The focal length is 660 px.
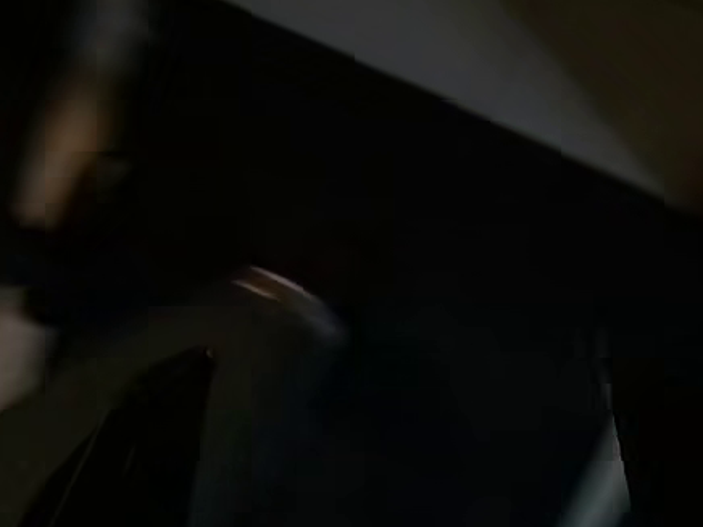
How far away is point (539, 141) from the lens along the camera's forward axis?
25.05 inches

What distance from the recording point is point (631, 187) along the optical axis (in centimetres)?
63.6

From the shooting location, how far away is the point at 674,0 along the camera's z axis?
0.62m

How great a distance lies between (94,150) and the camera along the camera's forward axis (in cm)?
66.8

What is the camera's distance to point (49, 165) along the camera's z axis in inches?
26.56

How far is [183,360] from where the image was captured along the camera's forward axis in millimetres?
109

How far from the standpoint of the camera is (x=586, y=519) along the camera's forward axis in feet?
2.18
